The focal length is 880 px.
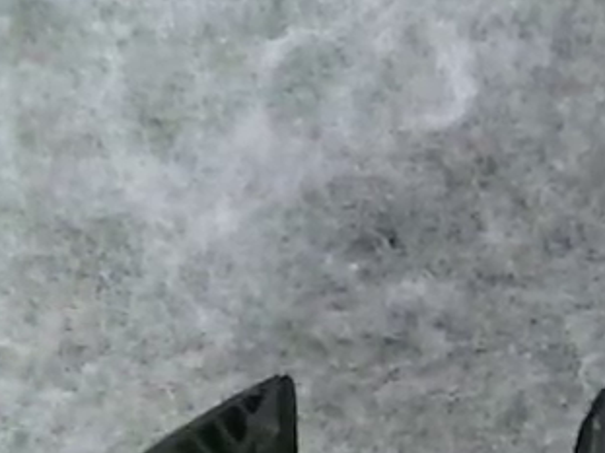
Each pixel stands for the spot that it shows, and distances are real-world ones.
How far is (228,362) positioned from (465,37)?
0.065 metres

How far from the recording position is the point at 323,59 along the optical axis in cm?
14.3

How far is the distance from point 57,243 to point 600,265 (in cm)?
8.9

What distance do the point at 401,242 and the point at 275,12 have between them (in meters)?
0.042

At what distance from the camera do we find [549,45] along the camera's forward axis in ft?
0.472

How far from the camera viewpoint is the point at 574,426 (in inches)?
5.76

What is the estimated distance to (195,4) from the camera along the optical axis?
14.3 centimetres

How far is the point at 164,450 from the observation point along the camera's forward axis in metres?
0.108

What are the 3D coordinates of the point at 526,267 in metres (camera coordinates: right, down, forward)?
(0.037, 0.007, 0.145)

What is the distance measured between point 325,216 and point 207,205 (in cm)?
1.9

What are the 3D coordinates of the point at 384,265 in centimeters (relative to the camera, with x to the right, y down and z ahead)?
(1.3, 0.6, 14.5)

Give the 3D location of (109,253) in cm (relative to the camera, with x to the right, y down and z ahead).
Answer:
(-3.1, 0.4, 14.4)

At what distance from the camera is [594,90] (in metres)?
0.144

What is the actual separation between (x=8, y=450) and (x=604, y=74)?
4.53 inches

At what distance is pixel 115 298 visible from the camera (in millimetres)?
145

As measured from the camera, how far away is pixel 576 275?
0.145m

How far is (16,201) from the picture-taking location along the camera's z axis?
0.144 meters

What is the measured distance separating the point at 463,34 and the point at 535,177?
26 millimetres
